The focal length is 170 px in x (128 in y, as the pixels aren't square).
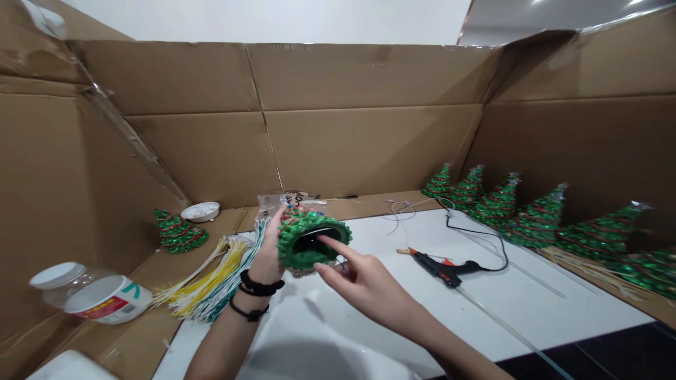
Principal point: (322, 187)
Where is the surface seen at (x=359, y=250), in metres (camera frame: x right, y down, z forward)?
(0.102, 0.230, 0.458)

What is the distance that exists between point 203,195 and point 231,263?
366mm

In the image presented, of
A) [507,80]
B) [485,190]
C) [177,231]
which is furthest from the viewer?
[485,190]

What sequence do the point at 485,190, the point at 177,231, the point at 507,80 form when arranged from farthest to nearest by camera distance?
the point at 485,190, the point at 507,80, the point at 177,231

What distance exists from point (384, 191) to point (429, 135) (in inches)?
13.06

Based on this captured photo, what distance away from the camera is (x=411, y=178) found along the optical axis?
73.2 cm

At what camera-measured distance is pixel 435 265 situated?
0.39 meters

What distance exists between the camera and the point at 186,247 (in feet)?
1.51

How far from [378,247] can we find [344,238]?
0.29 meters

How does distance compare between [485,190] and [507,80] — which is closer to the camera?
[507,80]

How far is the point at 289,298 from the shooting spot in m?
0.35

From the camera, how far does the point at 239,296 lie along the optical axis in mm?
236

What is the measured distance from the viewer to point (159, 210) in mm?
415

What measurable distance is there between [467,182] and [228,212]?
0.88 metres

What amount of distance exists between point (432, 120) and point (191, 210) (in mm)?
953

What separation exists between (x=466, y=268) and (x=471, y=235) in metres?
0.17

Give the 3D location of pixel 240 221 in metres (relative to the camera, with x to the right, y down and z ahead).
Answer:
(-0.294, 0.159, 0.592)

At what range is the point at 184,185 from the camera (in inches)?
22.78

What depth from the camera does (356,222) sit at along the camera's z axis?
57.3 centimetres

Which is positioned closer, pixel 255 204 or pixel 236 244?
pixel 236 244

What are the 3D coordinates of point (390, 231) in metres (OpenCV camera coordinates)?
(0.213, 0.183, 0.525)

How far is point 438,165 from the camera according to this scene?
2.371ft
